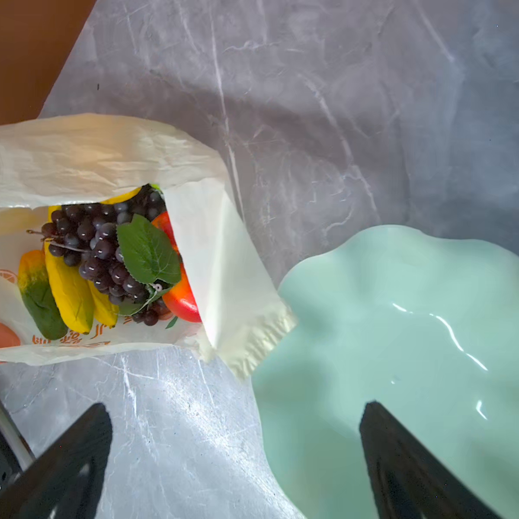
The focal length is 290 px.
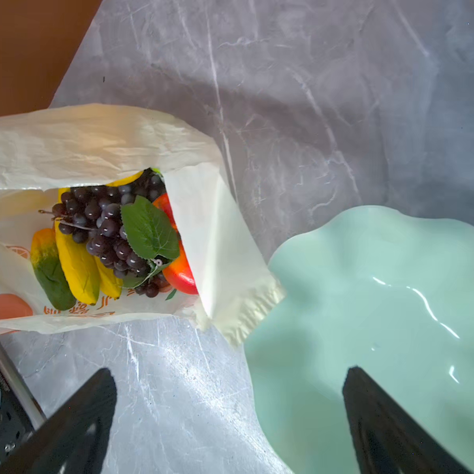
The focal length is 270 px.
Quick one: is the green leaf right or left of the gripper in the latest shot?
left
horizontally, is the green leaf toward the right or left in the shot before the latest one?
left
